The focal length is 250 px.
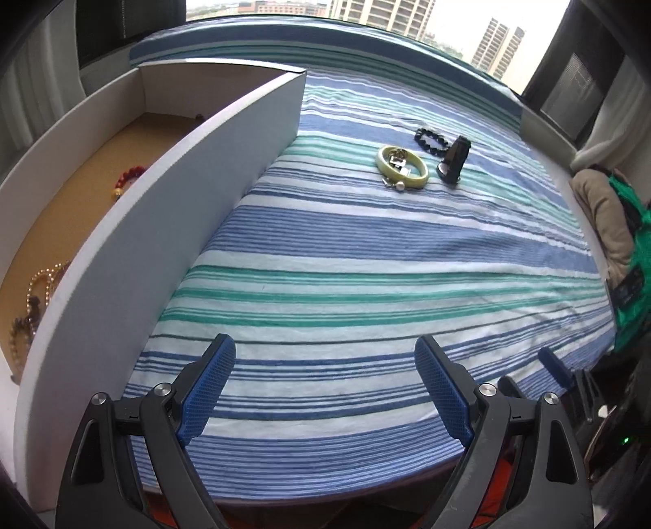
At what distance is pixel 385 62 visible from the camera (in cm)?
45.5

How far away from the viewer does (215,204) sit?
19.1 cm

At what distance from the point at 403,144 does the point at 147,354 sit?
1.347 ft

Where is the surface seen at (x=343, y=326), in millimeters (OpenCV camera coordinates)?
(16, 44, 194)

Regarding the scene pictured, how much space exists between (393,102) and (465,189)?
0.840 feet

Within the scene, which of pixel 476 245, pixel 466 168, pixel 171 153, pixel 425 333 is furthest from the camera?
pixel 466 168

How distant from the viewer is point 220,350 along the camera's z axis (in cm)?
9.6

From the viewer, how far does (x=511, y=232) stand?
0.30 m

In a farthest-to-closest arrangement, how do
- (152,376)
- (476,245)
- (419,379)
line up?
(476,245) → (419,379) → (152,376)

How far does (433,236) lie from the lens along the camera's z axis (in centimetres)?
25.6

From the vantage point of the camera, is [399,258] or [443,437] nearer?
[443,437]

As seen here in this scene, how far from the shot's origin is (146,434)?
47mm

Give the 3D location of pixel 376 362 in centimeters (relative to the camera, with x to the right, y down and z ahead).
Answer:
(4.2, 7.1, 18.4)

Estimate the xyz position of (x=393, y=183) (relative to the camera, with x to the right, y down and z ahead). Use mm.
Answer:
(86, -106, 282)

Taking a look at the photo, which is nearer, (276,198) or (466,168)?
(276,198)

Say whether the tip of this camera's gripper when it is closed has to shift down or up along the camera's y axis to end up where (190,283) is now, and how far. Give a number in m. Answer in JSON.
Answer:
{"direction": "up", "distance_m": 0.025}

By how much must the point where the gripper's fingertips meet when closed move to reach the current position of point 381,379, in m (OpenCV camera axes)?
(0.045, 0.049, 0.048)

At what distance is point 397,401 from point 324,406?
58 mm

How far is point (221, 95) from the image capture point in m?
0.25

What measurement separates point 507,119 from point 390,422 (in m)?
0.93

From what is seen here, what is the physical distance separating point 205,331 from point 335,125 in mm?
320

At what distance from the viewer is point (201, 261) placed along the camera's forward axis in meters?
0.19

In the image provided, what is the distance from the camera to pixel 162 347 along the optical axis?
15.7 centimetres

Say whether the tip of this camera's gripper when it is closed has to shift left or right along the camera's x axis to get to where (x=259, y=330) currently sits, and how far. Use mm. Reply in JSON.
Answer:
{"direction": "left", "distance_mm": 47}

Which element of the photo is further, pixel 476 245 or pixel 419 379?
pixel 476 245

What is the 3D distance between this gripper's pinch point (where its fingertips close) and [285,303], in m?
0.07

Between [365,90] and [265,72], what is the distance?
0.30m
